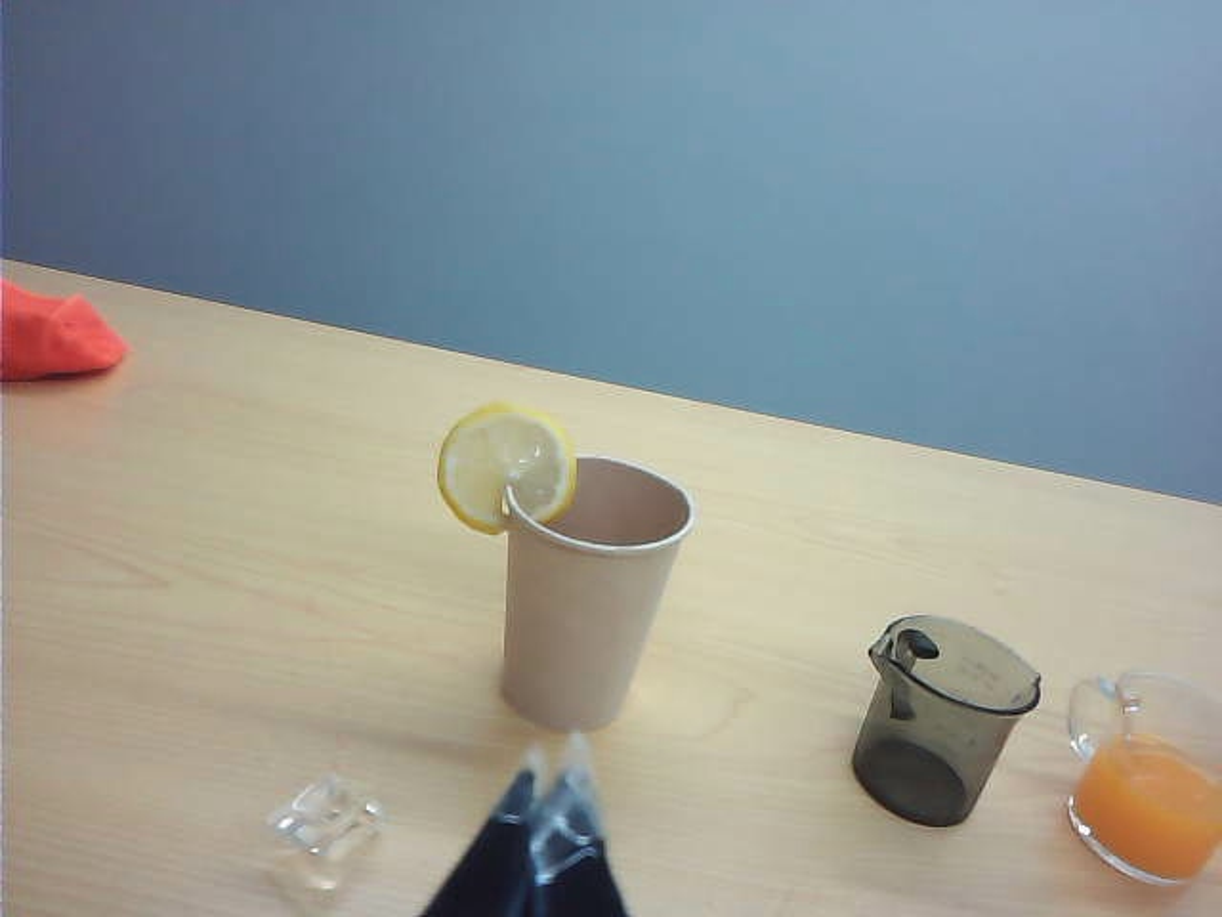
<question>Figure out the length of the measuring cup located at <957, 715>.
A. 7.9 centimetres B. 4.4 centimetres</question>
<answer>A. 7.9 centimetres</answer>
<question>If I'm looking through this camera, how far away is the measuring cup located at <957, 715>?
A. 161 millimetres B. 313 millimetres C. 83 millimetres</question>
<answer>B. 313 millimetres</answer>
